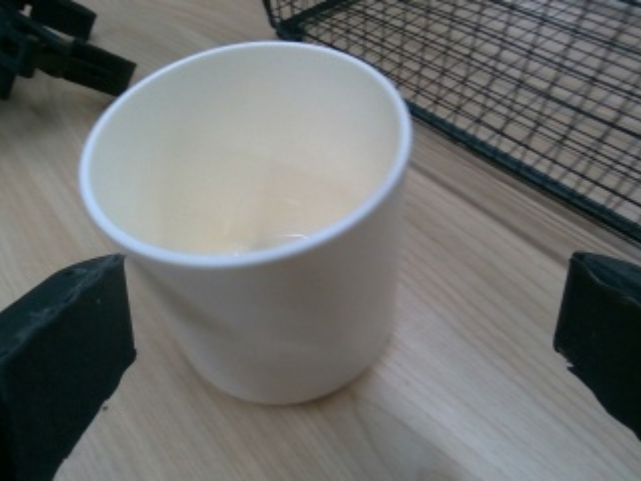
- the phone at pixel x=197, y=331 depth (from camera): Not in frame.
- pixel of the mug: x=257, y=215
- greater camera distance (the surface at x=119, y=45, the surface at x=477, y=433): The surface at x=119, y=45.
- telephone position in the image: Telephone not found.
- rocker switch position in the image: No rocker switch in view.
